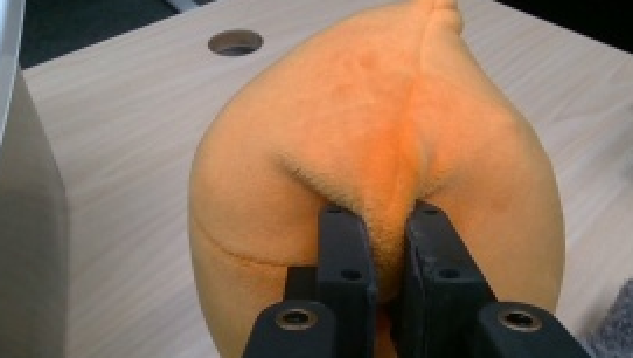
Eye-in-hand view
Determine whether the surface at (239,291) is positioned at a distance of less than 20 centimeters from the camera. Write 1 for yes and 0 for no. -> 1
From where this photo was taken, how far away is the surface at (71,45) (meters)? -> about 1.804 meters
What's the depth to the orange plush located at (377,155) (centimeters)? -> about 9.7 centimeters
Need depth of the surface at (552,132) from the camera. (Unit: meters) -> about 0.376 meters
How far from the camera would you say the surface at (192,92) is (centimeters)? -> about 41.4 centimeters
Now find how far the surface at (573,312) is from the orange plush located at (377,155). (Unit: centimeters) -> about 21.8 centimeters
